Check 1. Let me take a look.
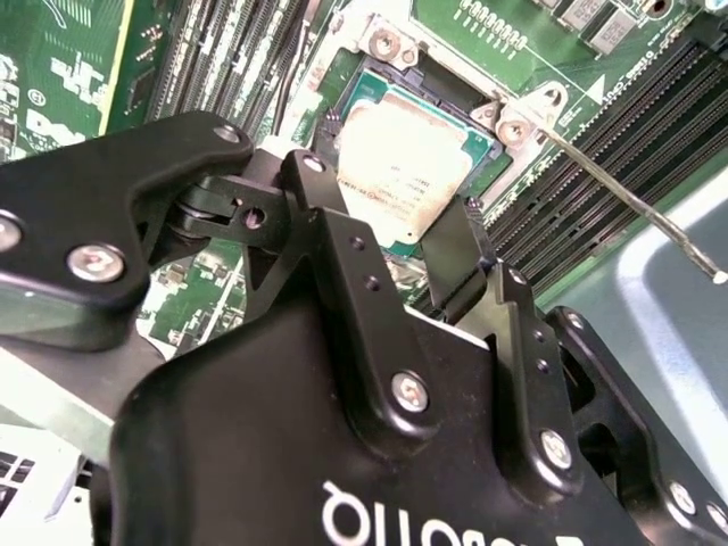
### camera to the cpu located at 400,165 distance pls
5.7 inches

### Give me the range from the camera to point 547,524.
2.7 inches

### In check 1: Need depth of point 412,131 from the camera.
5.4 inches

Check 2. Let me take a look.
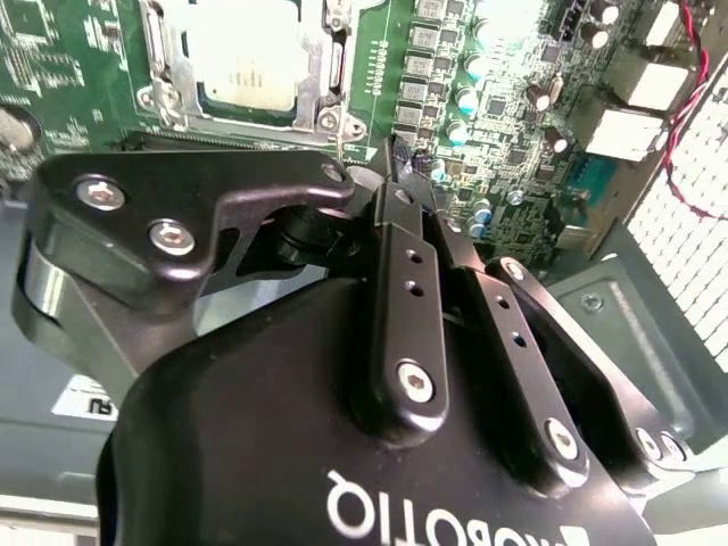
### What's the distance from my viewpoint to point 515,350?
3.5 inches

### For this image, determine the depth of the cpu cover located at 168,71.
7.2 inches

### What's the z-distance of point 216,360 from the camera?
2.5 inches

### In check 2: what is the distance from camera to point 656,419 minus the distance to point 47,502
-1.0 inches

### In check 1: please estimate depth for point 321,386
2.8 inches

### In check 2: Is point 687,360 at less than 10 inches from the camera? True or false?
true

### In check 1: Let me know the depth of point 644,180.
5.8 inches

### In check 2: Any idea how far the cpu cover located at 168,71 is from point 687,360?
8.6 inches

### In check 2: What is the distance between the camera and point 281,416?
2.5 inches

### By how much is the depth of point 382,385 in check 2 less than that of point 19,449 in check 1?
6.0 inches

